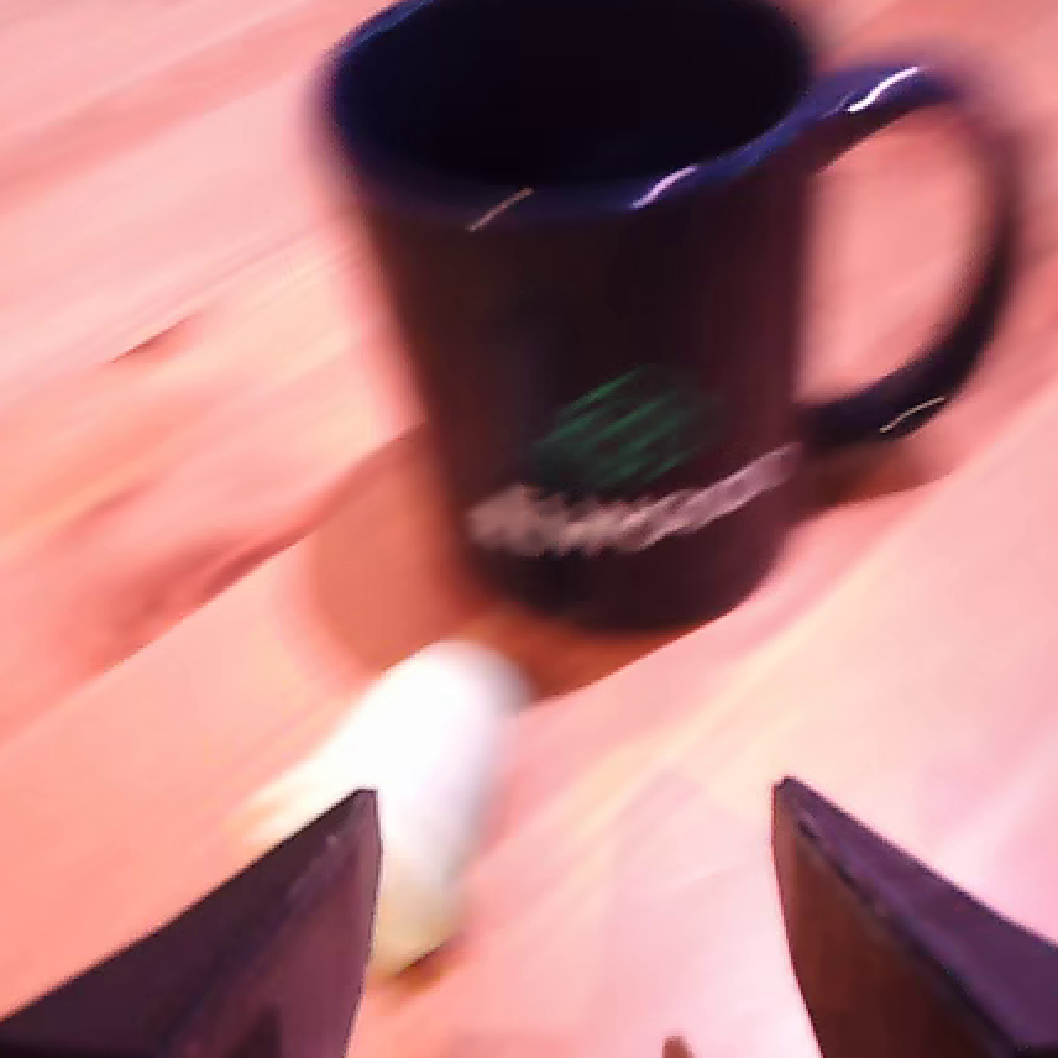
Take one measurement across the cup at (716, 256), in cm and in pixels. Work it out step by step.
Actual span ≈ 10.9 cm
Edge pixels: (402, 352), (1020, 164)
Apparent span = √((1020 − 402)² + (352 − 164)²) = 646 px
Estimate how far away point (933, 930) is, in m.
0.09
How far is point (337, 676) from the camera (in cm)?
22.3
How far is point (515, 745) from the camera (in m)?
0.21
